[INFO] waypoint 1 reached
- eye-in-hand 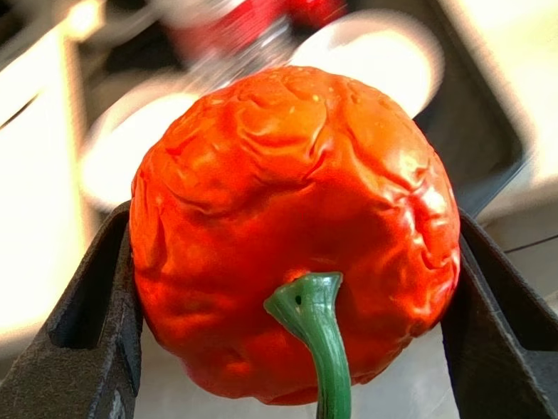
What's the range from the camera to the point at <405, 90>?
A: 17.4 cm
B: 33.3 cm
B
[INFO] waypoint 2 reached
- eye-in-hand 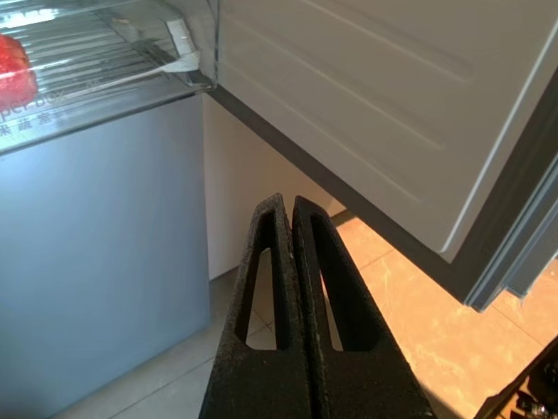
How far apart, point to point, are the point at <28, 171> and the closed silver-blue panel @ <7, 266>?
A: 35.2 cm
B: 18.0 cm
B
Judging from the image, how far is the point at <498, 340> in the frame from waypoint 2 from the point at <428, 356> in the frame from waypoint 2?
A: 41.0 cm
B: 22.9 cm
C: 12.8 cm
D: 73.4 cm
B
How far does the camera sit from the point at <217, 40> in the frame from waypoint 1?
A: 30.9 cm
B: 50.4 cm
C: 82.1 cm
A
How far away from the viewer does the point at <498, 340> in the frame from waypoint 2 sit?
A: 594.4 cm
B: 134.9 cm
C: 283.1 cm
B
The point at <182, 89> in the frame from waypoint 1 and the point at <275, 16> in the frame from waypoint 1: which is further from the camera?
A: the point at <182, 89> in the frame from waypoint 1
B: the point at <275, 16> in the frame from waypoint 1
A
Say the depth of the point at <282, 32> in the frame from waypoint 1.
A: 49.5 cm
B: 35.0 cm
B
